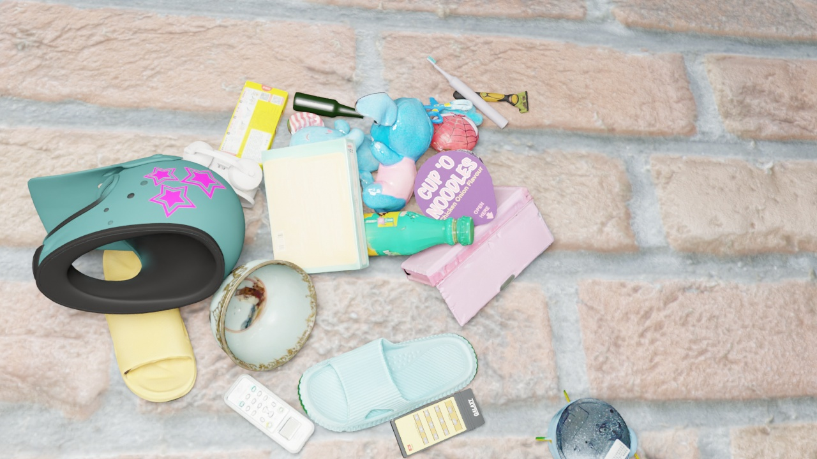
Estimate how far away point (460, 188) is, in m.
0.89
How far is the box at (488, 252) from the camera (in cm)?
95.8
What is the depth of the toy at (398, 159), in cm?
91.4
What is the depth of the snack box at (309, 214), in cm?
88.1
